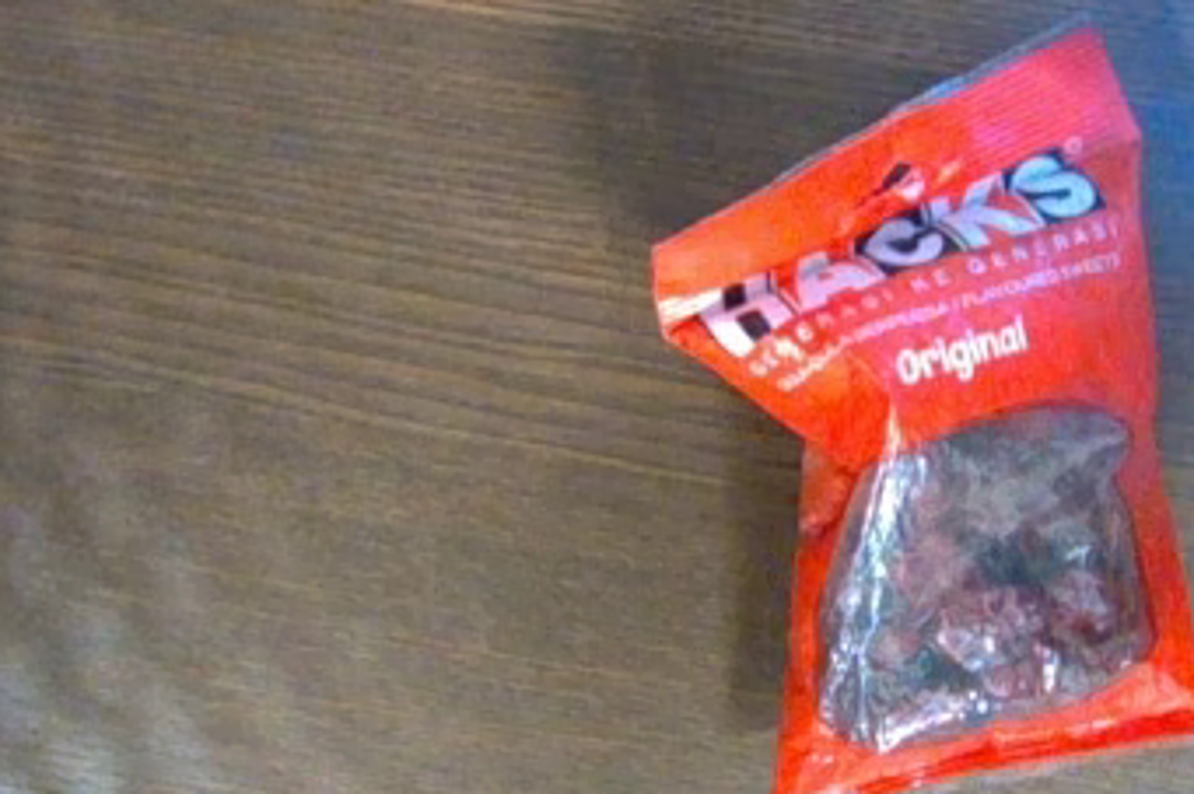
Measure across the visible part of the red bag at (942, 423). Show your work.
Real size ≈ 14.7 cm
Opposite edges: (876, 127), (1020, 768)
Apparent size = √((1020 − 876)² + (768 − 127)²) = 657 px
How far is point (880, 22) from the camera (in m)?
0.269
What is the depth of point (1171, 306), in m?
0.272
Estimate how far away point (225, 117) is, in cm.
28.1
